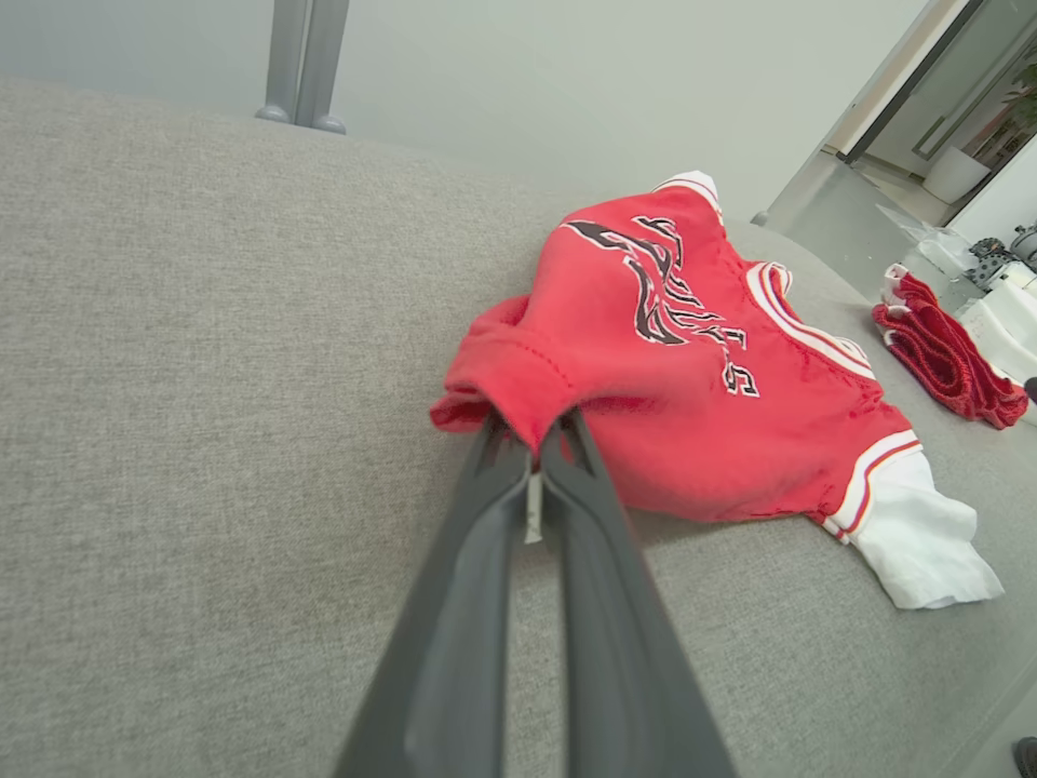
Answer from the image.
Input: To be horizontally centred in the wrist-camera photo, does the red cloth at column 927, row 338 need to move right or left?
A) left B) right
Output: A
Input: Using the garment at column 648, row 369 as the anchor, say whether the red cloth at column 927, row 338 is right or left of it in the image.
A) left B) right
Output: B
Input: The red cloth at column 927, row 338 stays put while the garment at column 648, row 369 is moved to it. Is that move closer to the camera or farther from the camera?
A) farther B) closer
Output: A
